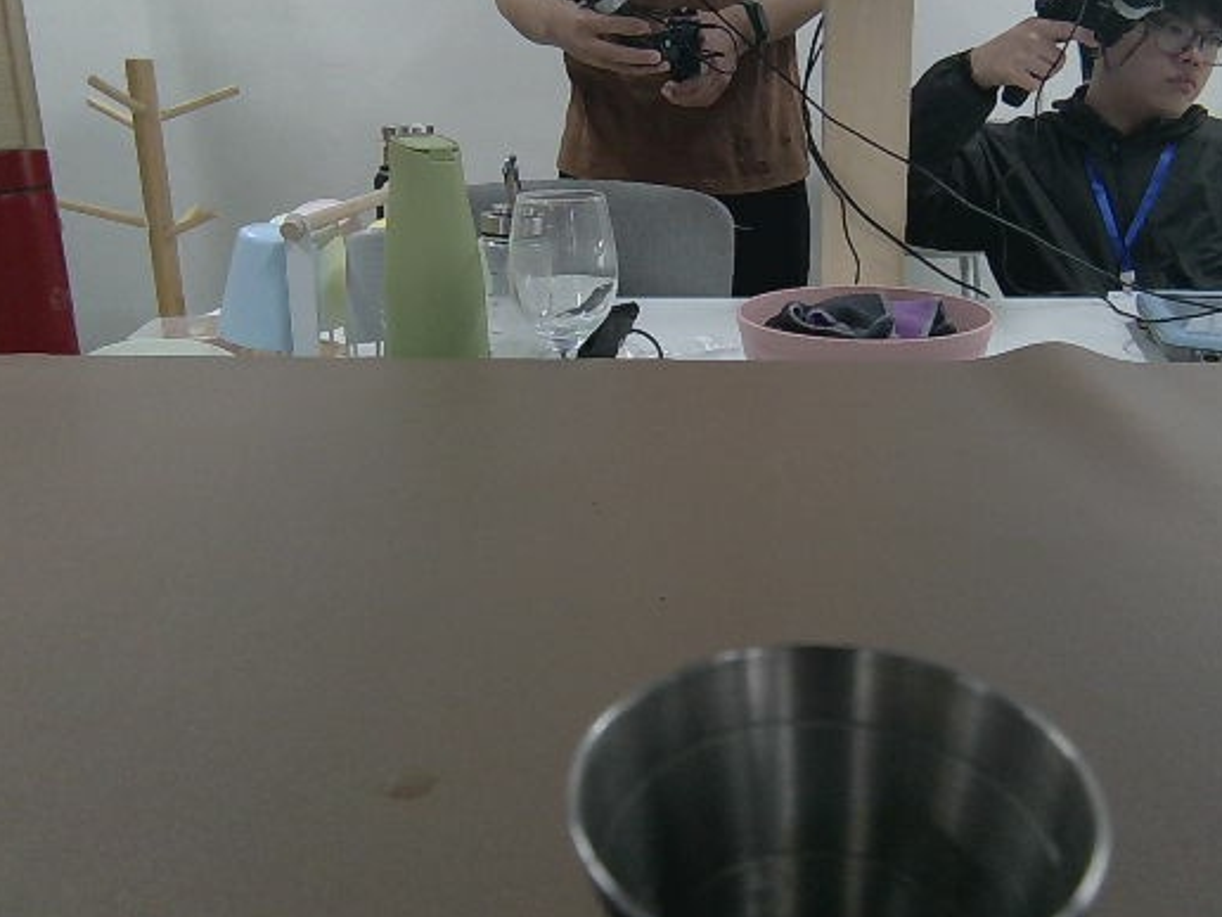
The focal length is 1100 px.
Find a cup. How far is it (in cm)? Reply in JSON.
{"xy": [877, 849], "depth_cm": 21.2}
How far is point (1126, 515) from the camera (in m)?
0.45
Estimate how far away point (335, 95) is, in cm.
254.5
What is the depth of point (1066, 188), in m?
1.61
